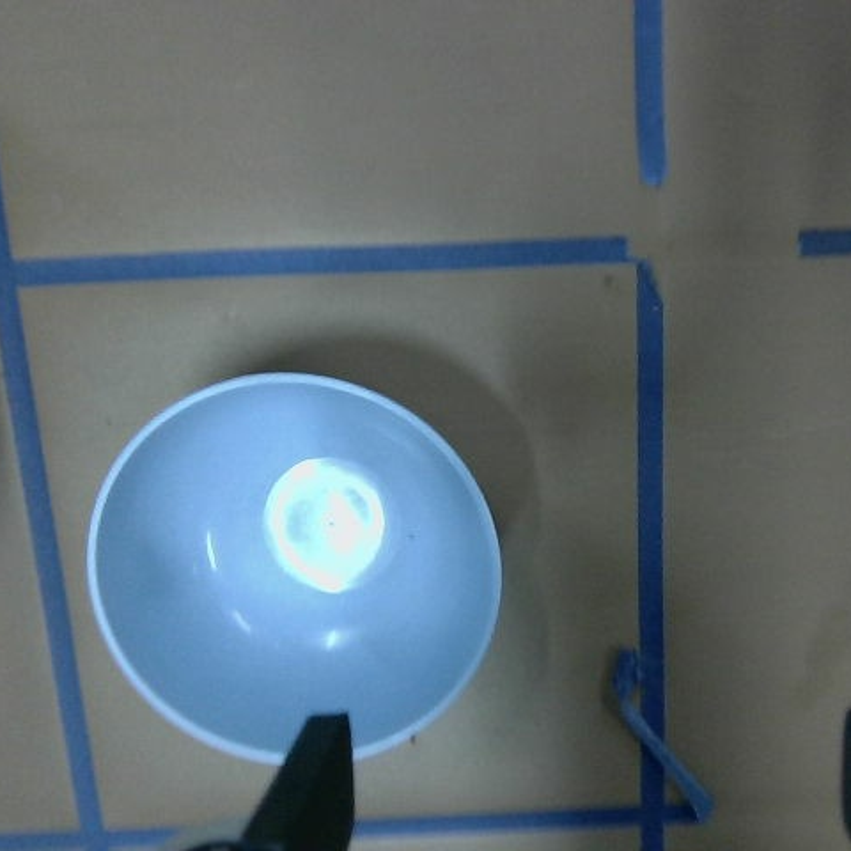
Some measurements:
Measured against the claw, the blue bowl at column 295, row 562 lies left.
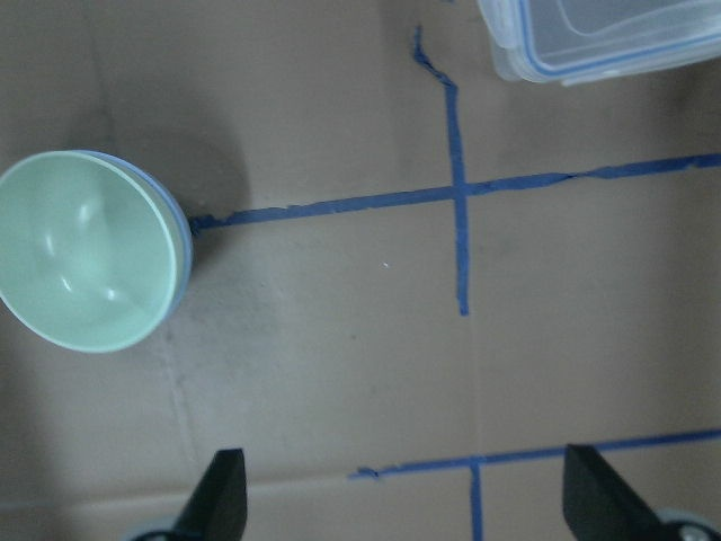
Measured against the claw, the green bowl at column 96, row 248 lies left.
